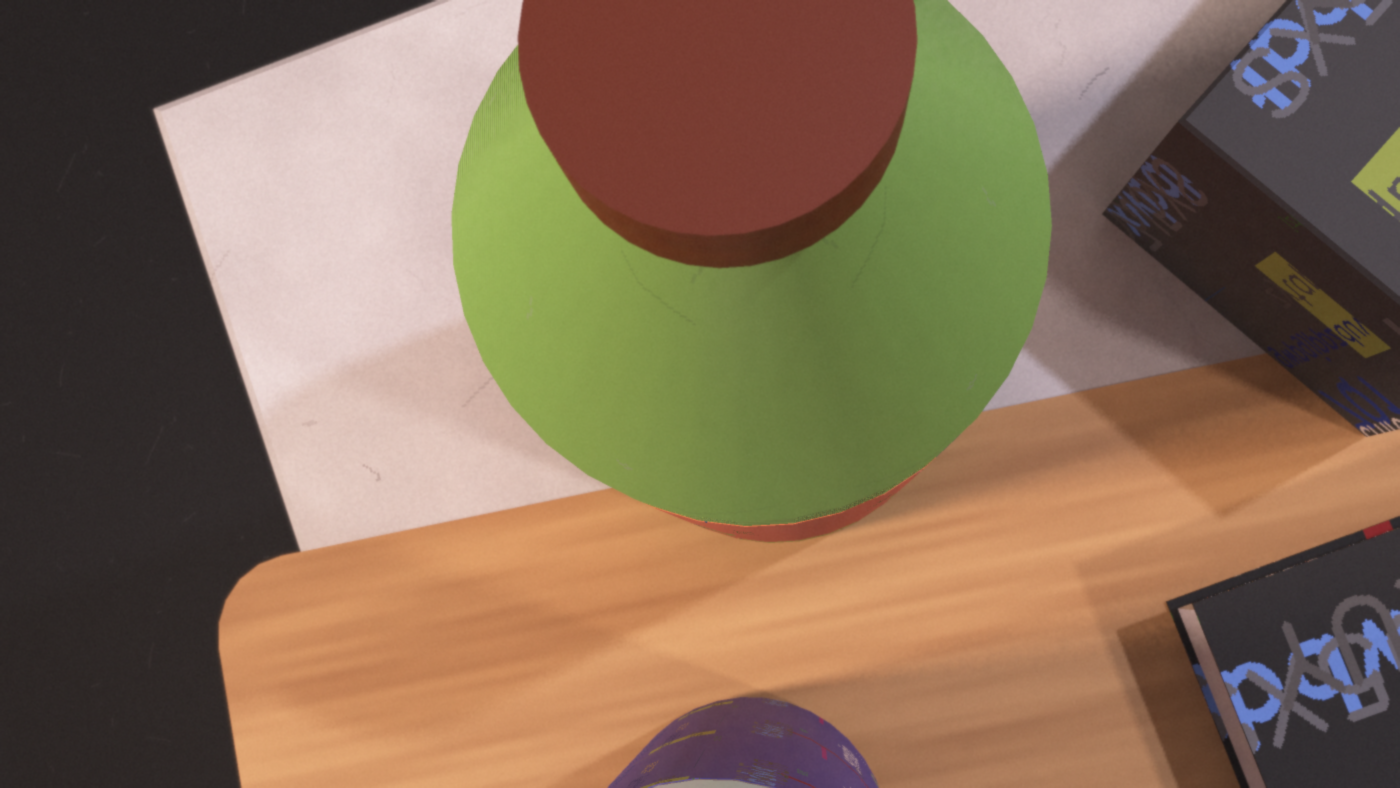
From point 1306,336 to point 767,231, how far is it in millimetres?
205

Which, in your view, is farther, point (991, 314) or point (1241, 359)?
point (1241, 359)

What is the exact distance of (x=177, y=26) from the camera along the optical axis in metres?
1.220

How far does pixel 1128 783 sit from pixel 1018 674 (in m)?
0.029

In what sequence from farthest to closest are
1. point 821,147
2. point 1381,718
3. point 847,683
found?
point 847,683, point 1381,718, point 821,147

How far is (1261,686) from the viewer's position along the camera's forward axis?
0.292 meters

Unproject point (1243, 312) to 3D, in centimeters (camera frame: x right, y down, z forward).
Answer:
(10.4, -1.6, 31.0)

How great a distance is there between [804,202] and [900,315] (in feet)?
0.131

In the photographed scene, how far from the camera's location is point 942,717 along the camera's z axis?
317 mm

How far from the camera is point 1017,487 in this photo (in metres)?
0.321

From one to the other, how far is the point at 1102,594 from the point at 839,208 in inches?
8.35

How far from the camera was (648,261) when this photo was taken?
144mm

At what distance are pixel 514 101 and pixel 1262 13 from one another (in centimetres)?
21.3

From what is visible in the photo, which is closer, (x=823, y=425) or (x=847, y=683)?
(x=823, y=425)

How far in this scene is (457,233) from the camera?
7.22 inches

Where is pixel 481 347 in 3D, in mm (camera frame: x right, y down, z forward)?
(-25, -5, 183)

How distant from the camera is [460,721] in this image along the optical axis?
12.74 inches

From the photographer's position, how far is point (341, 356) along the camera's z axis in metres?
0.334

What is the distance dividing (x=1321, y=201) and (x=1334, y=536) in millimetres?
89

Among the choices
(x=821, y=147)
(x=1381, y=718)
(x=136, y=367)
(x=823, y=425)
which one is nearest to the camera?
(x=821, y=147)

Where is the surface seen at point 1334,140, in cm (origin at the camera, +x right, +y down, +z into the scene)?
(10.0, -4.0, 25.5)

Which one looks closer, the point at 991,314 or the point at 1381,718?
the point at 991,314

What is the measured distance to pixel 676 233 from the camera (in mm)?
120
